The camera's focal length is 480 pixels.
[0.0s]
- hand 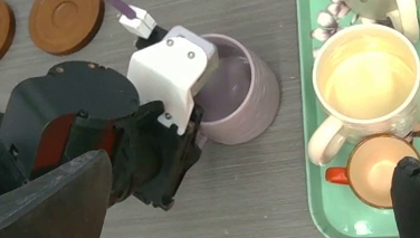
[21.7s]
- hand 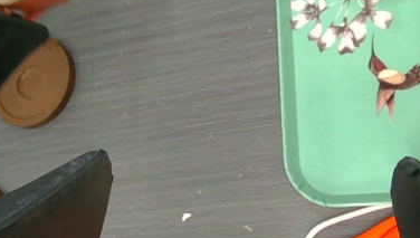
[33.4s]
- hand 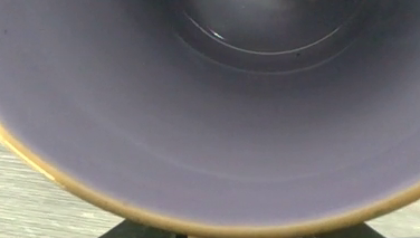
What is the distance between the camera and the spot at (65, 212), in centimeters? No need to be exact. That's 30 cm.
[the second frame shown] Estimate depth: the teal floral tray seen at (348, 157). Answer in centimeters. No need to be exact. About 43 cm from the camera.
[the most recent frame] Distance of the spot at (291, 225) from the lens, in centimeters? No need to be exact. Its depth is about 6 cm.
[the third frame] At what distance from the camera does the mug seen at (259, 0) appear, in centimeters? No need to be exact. About 17 cm.
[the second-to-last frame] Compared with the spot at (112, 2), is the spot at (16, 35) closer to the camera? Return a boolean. True
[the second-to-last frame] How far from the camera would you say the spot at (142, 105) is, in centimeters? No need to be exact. Roughly 53 cm from the viewpoint.
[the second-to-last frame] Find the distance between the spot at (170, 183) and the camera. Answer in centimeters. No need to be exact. I'd say 50 cm.
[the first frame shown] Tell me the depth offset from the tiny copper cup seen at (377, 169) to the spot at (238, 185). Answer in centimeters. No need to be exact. Just about 10 cm.
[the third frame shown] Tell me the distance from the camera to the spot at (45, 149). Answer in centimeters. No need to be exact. The spot at (45, 149) sits about 6 cm away.
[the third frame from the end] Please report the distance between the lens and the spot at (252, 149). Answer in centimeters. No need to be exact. It's roughly 52 cm from the lens.
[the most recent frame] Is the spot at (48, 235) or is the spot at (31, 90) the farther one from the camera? The spot at (48, 235) is the more distant one.
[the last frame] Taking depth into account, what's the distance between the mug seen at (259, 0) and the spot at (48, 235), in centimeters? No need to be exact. About 21 cm.
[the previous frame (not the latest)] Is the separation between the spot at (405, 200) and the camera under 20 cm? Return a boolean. True
